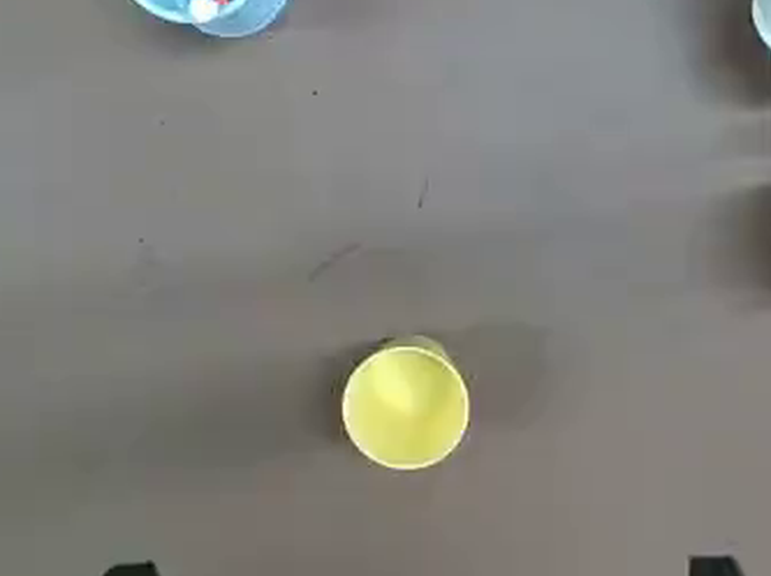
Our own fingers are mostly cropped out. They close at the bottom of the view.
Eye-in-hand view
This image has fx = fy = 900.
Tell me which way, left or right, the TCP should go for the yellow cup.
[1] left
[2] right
[1] left
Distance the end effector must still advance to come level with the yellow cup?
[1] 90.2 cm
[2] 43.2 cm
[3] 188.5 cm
[2] 43.2 cm
